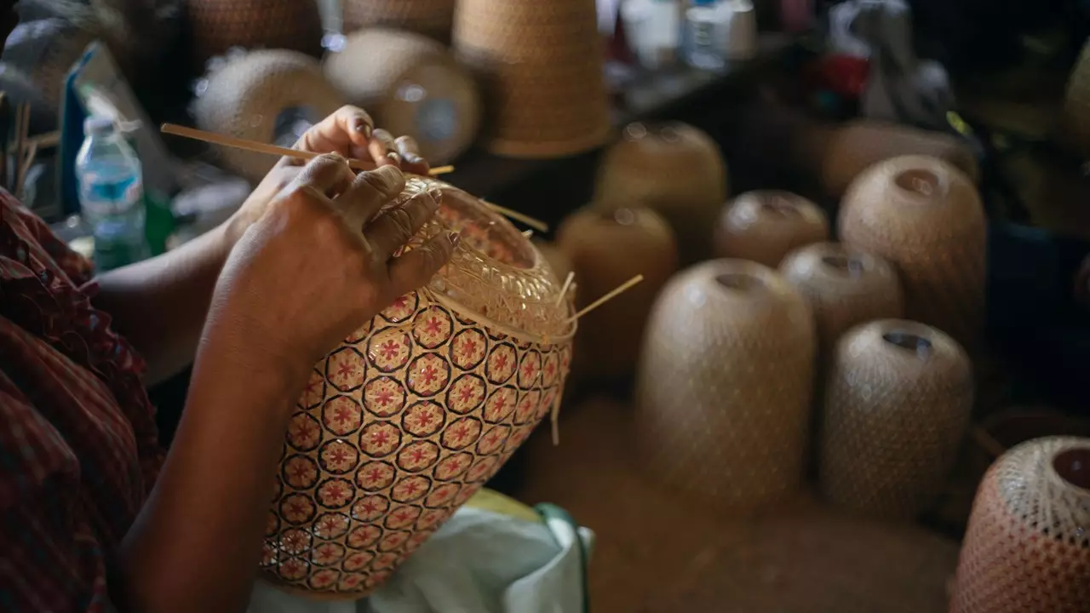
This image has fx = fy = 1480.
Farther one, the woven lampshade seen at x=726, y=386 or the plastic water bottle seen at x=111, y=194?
woven lampshade
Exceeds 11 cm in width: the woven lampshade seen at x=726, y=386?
yep
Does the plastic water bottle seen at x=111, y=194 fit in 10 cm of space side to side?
yep
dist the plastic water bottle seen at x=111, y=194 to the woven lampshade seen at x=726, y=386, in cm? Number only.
84.1
